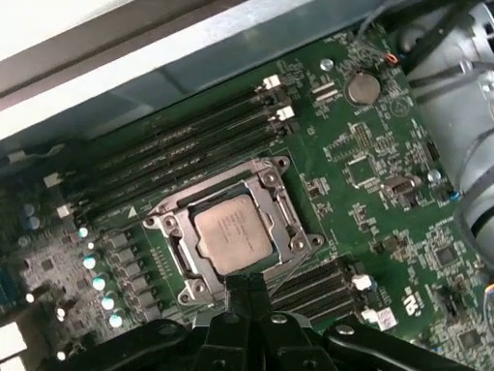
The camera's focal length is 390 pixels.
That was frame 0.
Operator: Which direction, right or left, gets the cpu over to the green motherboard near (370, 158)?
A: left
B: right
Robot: B
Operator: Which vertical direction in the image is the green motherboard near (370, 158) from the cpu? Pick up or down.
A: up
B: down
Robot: A
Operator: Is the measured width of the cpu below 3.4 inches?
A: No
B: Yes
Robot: B
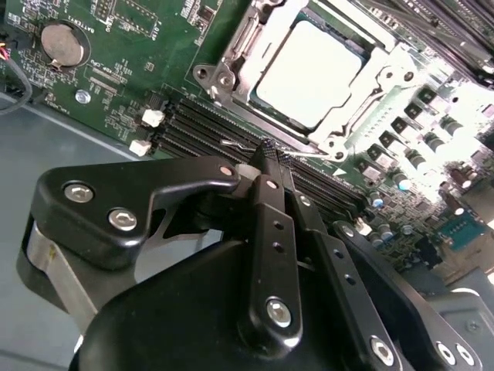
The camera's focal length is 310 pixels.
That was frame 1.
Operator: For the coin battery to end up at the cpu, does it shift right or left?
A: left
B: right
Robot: B
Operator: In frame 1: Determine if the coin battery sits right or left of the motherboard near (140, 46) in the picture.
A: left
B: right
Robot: A
